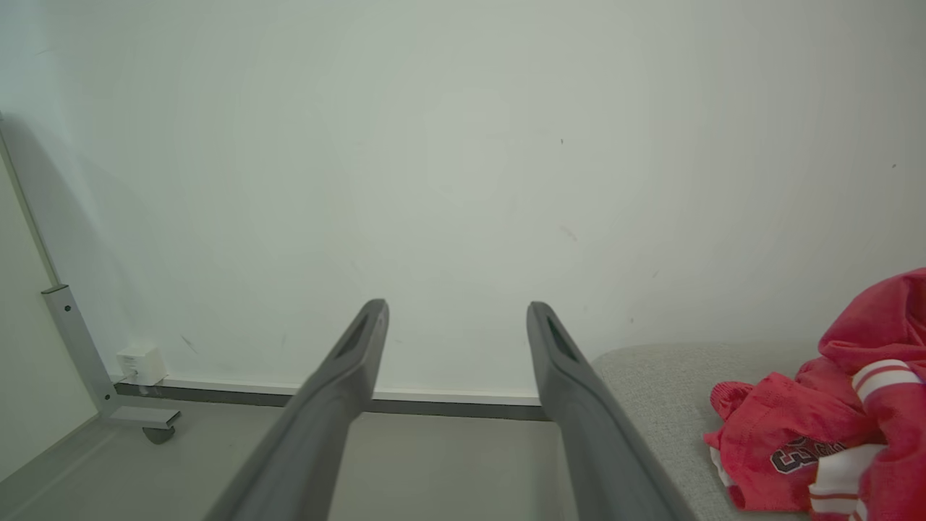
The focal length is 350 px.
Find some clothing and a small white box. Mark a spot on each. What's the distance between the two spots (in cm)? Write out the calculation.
Clothing: pixel (801, 456), depth ≈ 23.7 cm
Small white box: pixel (139, 359), depth ≈ 83.6 cm
Offset in the image plane ≈ 102.5 cm
Depth offset = 83.6 - 23.7 = 59.9 cm
Straight-line distance = sqrt(offset in the image plane^2 + depth offset^2) = sqrt(102.5^2 + 59.9^2) = 118.7 cm
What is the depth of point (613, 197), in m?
0.61
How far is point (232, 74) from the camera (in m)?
0.61
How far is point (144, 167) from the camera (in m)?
0.70
